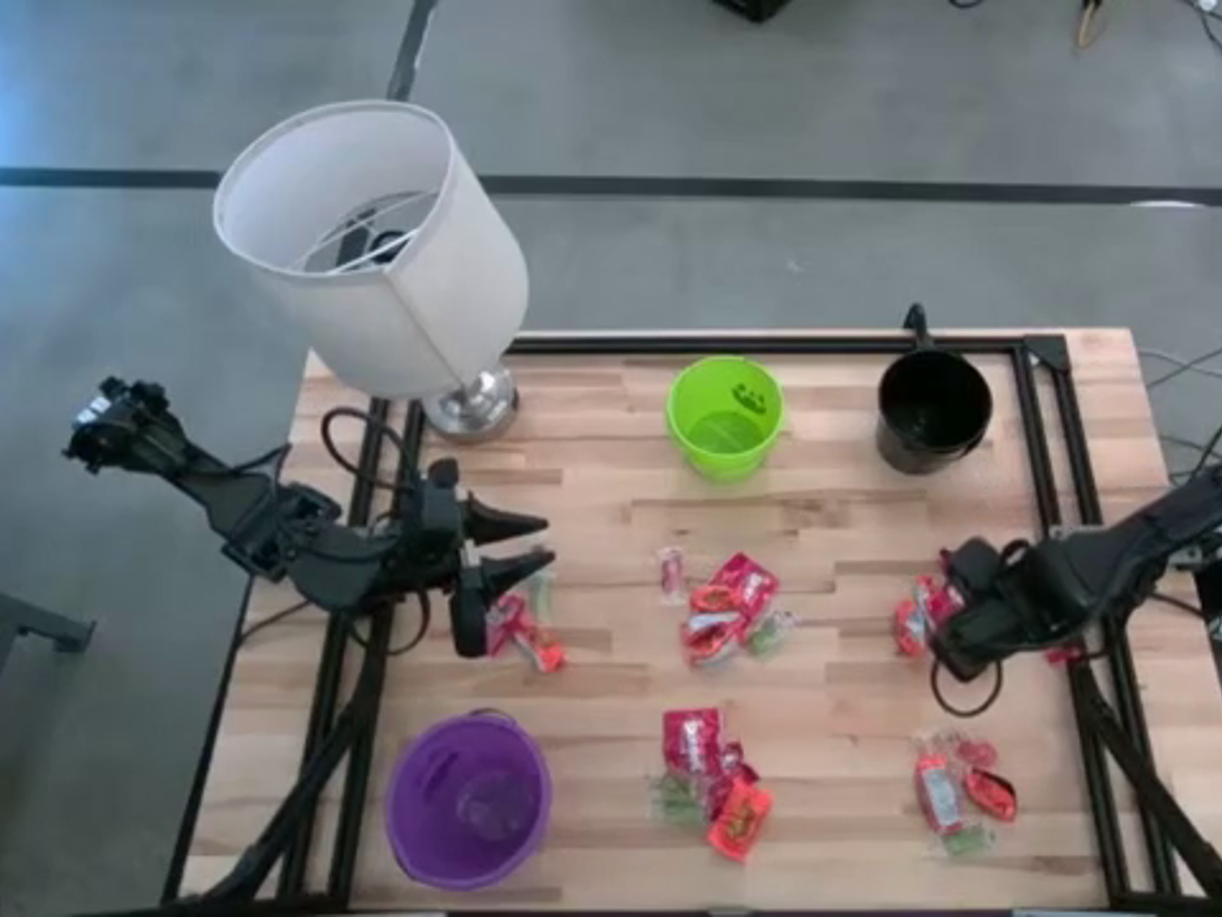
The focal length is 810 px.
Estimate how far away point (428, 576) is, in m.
0.71
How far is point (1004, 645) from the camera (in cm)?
76.8
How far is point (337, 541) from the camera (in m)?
0.62
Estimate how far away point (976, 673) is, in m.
0.86
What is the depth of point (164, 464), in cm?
70.2
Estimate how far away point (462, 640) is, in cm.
67.5
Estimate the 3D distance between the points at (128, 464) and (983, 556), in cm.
87.8
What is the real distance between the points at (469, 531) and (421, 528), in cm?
9.8
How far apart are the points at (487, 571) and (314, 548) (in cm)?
14.4
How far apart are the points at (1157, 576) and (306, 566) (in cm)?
84.6
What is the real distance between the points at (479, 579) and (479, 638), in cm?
5.3
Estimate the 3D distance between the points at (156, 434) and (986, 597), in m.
0.78
